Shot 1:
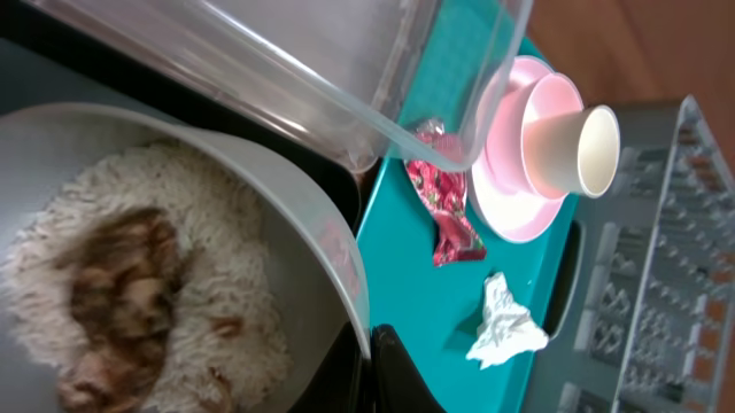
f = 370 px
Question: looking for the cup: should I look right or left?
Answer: Right.

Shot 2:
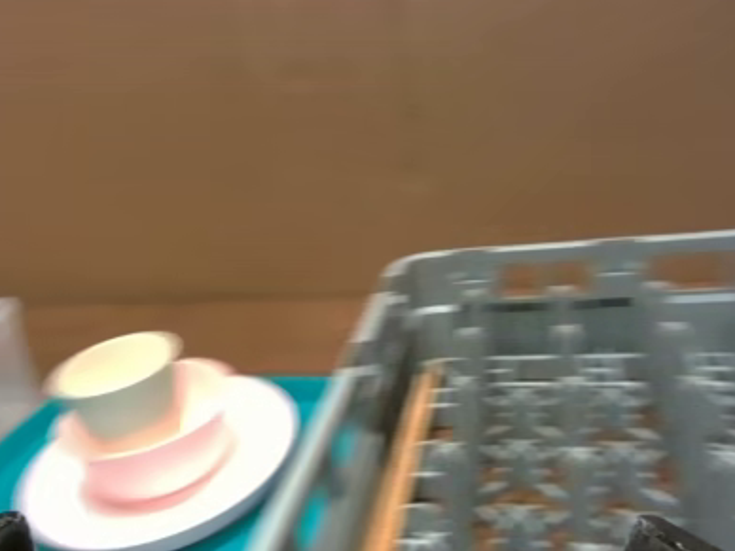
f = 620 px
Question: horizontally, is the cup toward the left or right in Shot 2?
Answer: Left.

